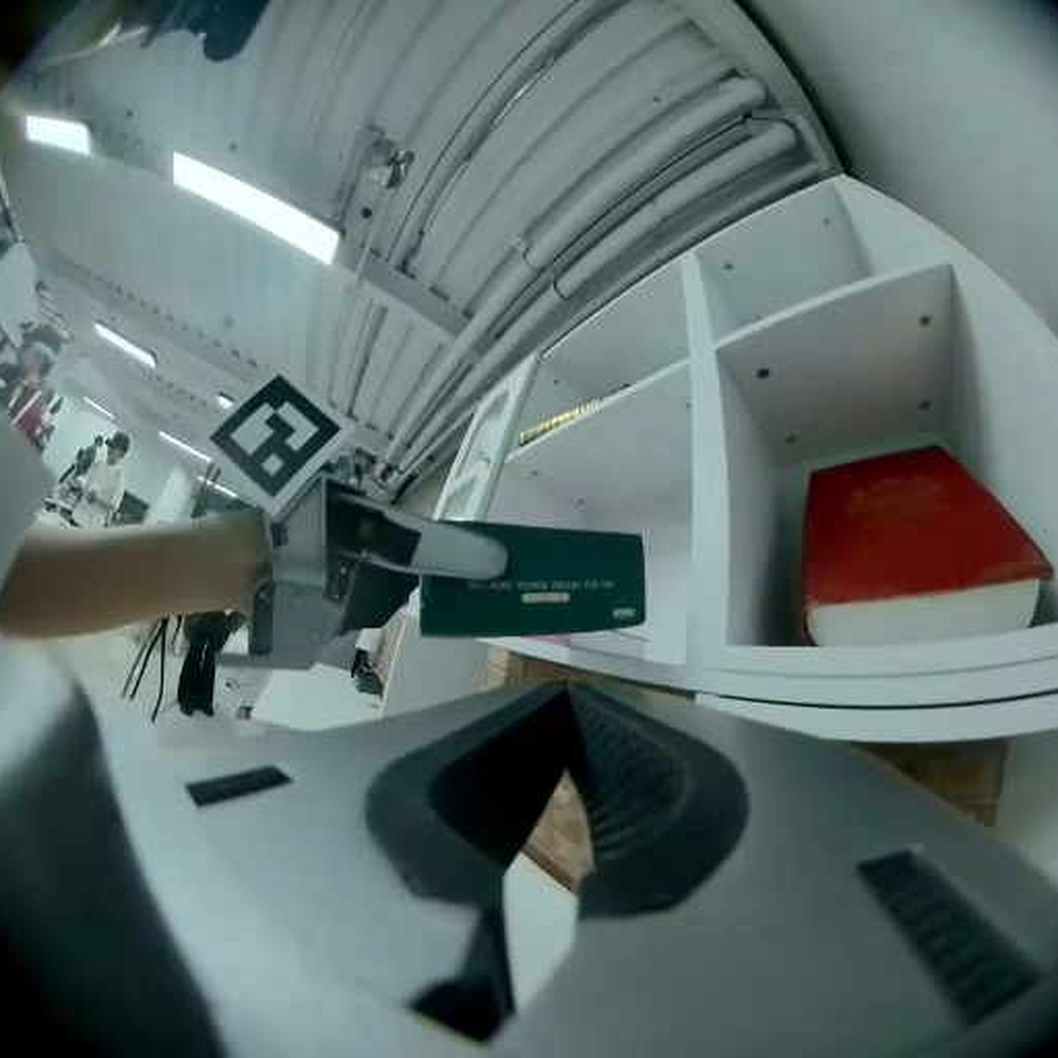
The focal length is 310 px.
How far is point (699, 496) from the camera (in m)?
0.239
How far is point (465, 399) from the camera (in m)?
1.804
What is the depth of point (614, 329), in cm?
59.3
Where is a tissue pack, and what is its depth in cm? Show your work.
Position in the image: (530, 587)
Opposite edges: (533, 527), (533, 635)
Apparent size = 635 - 527 = 108 px
Physical size ≈ 6.8 cm
Distance from the camera = focal length × physical size / apparent size = 310 × 6.8 / 108 = 19.5 cm
